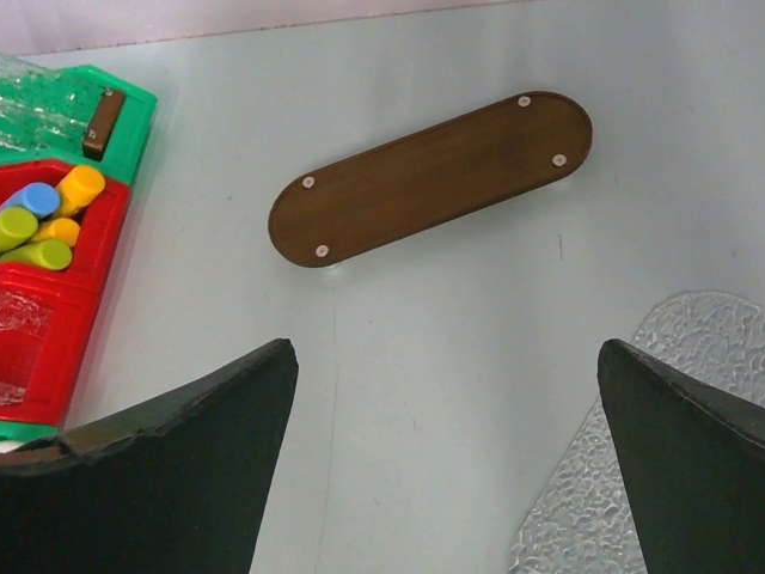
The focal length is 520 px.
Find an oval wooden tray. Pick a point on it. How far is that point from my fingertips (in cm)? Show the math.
Where the fingertips would meet: at (444, 348), depth ≈ 14.9 cm
Oval wooden tray: at (507, 148), depth ≈ 46.1 cm
Forward = object depth - fingertip depth = 46.1 - 14.9 = 31.2 cm
Right of the fingertips ≈ 5.5 cm
Down from the fingertips ≈ -14.3 cm
Straight-line distance = √(forward² + right² + down²) = √(31.2² + 5.5² + (-14.3)²) = 34.8 cm
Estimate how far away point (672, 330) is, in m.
0.398
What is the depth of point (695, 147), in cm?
45.9
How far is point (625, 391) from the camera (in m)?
0.127
